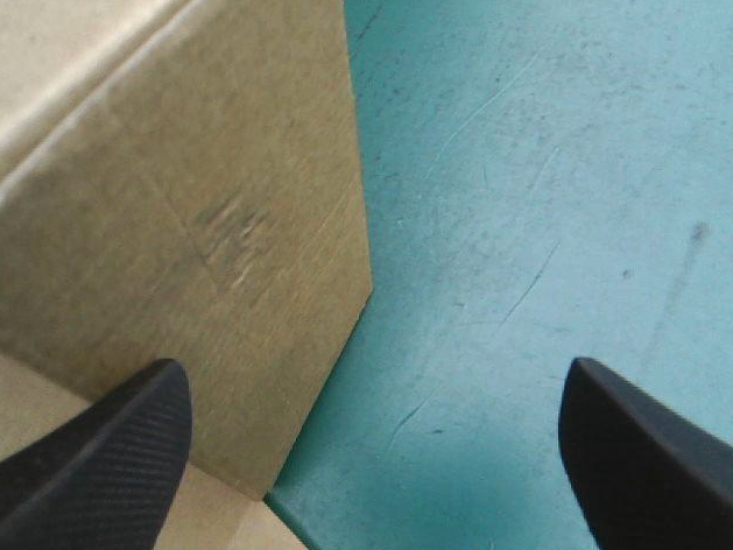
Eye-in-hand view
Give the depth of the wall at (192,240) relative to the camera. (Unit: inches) 4.4 inches
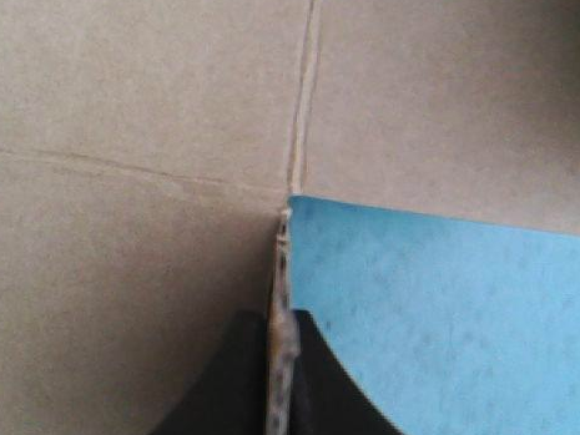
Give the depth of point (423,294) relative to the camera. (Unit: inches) 8.4 inches
